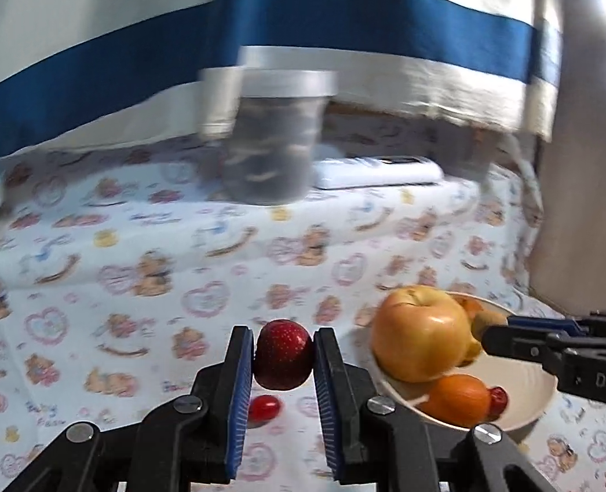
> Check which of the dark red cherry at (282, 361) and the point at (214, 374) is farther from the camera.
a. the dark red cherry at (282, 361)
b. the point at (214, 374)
a. the dark red cherry at (282, 361)
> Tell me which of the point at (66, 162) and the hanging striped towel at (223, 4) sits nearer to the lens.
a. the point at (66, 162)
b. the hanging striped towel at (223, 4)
b. the hanging striped towel at (223, 4)
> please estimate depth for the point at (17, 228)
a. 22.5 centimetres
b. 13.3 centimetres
a. 22.5 centimetres
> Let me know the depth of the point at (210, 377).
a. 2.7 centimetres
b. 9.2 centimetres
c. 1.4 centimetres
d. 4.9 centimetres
b. 9.2 centimetres
